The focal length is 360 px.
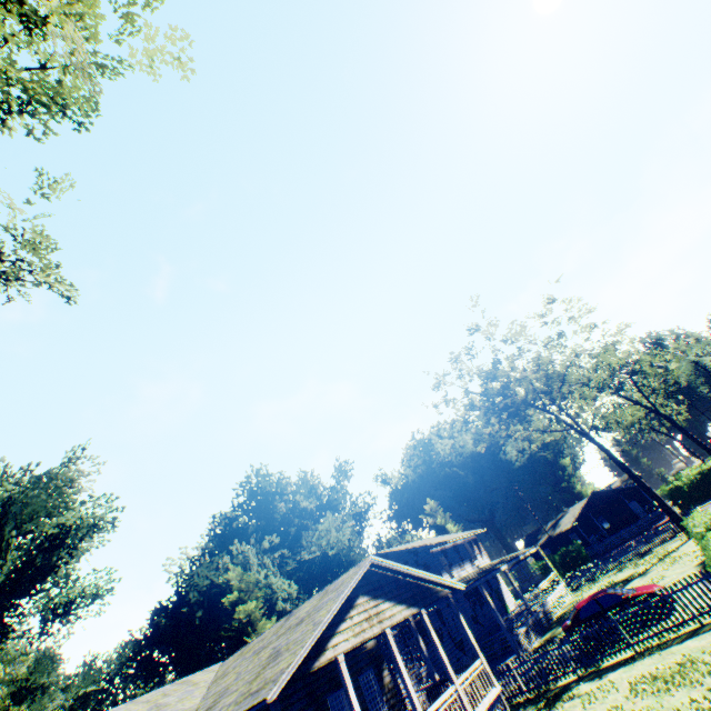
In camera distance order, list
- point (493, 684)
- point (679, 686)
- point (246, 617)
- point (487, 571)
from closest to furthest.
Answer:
point (679, 686), point (493, 684), point (487, 571), point (246, 617)

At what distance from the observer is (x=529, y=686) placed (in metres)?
15.2

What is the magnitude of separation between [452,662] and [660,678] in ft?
56.6

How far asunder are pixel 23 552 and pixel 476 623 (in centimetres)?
3769

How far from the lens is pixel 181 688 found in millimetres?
14641

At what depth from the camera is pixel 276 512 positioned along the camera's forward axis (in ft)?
156

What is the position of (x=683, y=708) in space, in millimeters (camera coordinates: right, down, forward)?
(8174, 8782, 8852)

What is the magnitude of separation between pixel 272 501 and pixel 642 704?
47.5 m

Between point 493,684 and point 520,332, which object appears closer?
point 493,684

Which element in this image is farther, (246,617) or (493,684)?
(246,617)

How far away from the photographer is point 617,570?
31000 mm

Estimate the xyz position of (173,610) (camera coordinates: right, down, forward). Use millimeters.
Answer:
(-20310, 28508, 39750)

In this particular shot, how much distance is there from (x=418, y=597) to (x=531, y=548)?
23866 mm

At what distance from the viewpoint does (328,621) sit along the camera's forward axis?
10656mm

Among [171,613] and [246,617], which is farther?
[171,613]

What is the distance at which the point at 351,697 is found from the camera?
10.1 meters

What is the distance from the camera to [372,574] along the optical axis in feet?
45.6

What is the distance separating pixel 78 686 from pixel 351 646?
71344mm

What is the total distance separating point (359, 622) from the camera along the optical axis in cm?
1198

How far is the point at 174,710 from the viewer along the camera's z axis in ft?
41.0

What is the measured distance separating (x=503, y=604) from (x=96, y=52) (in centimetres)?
4281

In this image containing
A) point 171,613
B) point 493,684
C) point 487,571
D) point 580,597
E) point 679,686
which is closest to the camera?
point 679,686

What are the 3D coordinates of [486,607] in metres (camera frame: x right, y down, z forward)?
(11.20, 21.60, 30.52)
